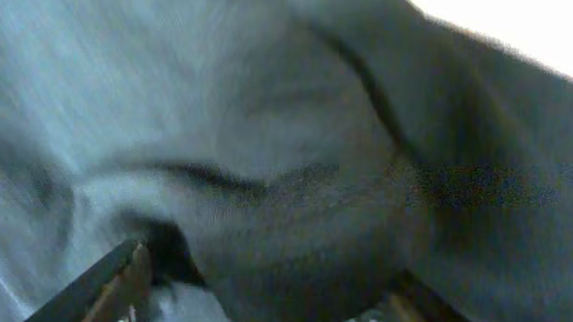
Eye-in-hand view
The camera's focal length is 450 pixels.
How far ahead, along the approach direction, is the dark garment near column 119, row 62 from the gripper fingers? About 3.7 centimeters.
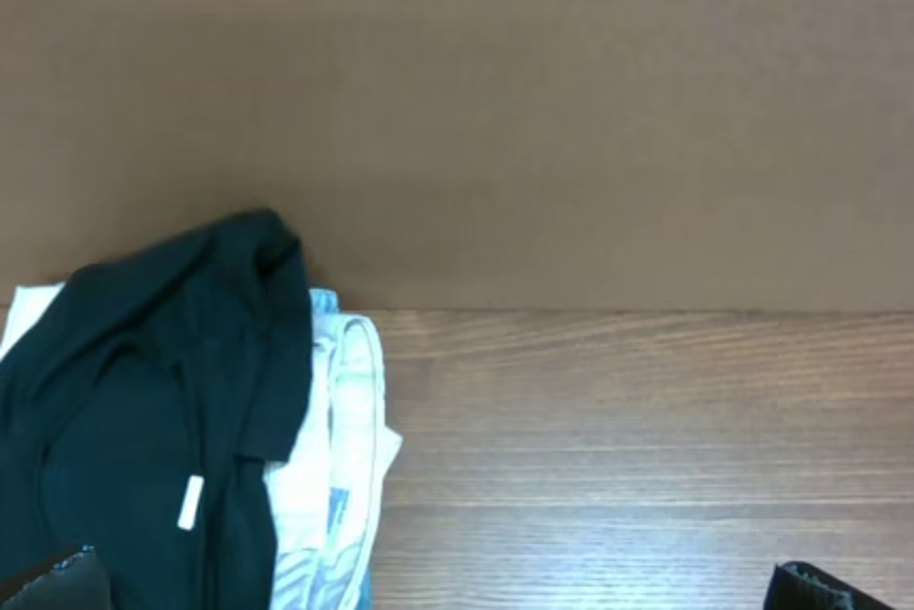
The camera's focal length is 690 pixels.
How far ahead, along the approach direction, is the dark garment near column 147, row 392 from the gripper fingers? About 27.0 centimeters.
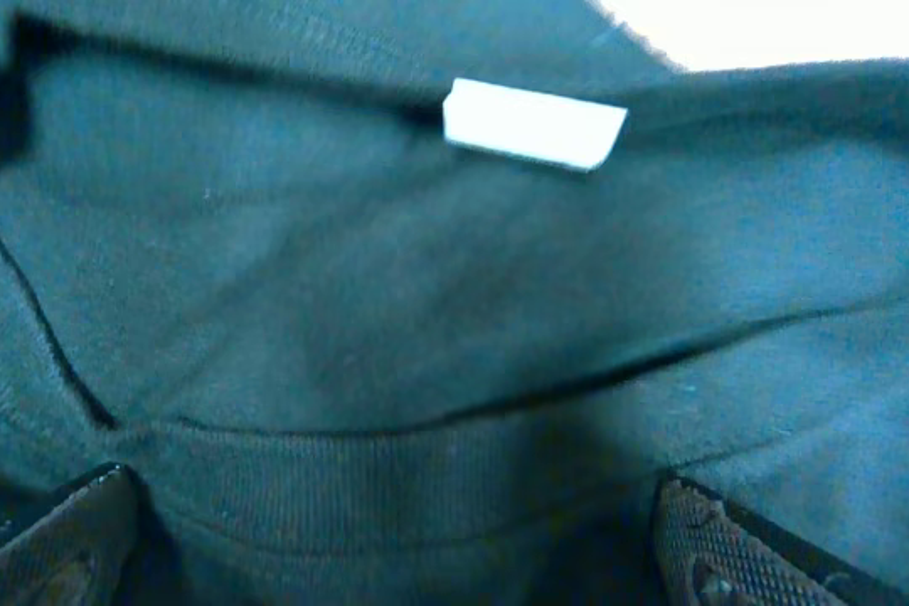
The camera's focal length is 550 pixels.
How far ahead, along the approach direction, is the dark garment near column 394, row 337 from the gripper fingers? About 3.1 centimeters.
